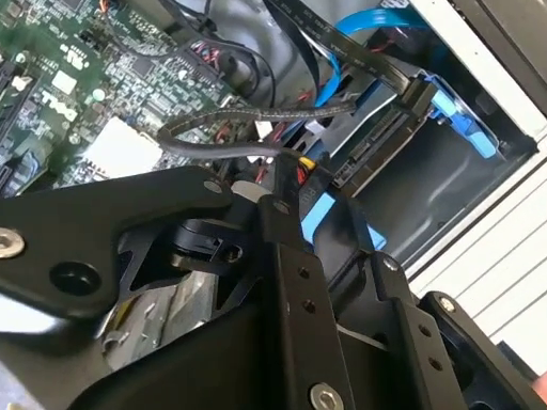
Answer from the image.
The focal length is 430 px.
Which one is deeper in the image, the spot at pixel (30, 101) or the spot at pixel (290, 268)?
A) the spot at pixel (30, 101) B) the spot at pixel (290, 268)
Answer:
A
Seen from the camera, which is farther off, the spot at pixel (146, 236) or the spot at pixel (119, 319)?
A) the spot at pixel (119, 319) B) the spot at pixel (146, 236)
Answer:
A
Tell me the distance from the viewpoint to the spot at pixel (473, 387).
A) 15in B) 8in C) 4in
Answer:
C
